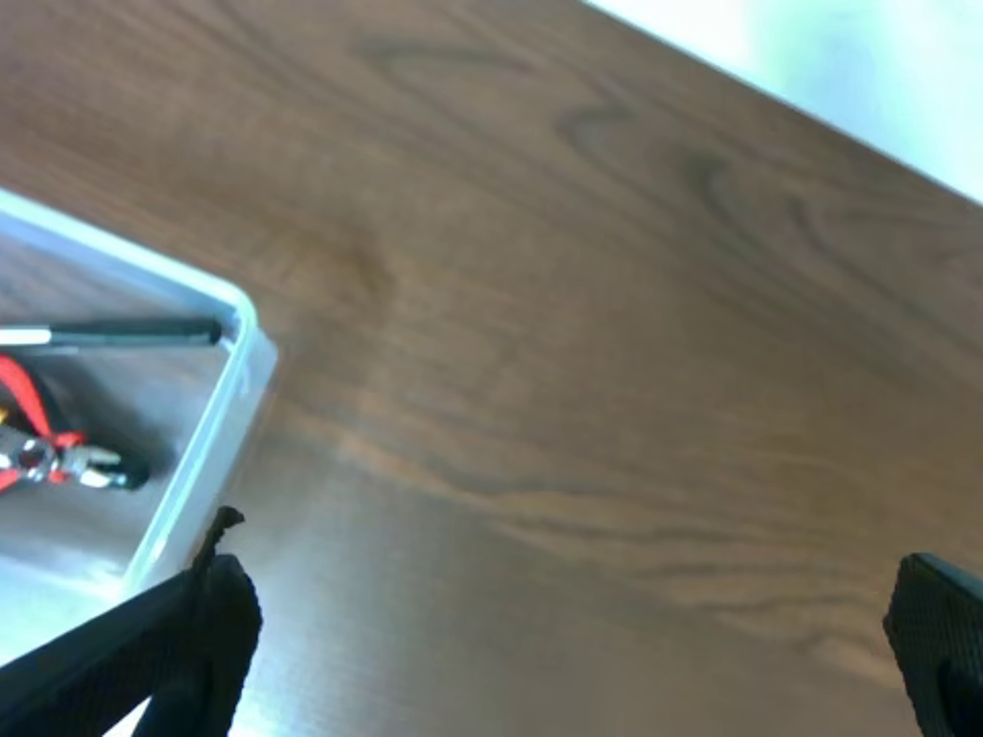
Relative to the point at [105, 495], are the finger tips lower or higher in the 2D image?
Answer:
lower
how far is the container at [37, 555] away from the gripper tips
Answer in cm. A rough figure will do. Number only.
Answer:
39
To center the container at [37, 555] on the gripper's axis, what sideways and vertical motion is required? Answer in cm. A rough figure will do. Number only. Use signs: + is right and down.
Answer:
-29, 17
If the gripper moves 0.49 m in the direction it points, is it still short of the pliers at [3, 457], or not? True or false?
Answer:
false
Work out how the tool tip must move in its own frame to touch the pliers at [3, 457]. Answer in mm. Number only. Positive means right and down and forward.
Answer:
-286, 109, 209
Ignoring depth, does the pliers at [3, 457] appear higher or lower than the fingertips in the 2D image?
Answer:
higher
